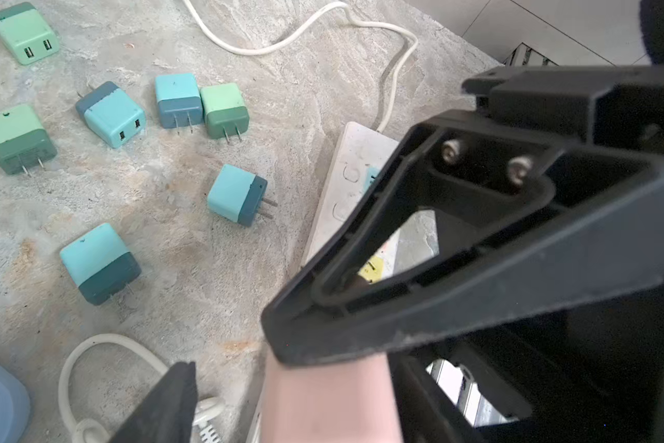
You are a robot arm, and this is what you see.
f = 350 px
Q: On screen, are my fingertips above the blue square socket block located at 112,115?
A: No.
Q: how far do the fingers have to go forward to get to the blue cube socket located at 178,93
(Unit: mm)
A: It's 281 mm.
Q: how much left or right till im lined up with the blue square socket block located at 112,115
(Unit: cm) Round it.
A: Just about 16 cm to the left.
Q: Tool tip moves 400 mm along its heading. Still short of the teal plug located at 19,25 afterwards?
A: No.
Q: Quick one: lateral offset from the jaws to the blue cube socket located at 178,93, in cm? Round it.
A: 11 cm to the left, roughly.
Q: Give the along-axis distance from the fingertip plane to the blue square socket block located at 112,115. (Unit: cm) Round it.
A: Approx. 25 cm.
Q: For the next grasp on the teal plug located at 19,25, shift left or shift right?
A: Left, judging by the image.
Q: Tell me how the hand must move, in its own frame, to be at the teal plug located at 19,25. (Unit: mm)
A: Shift 257 mm to the left, 63 mm up and 305 mm forward.
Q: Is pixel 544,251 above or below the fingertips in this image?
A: In the image, pixel 544,251 is above the fingertips.
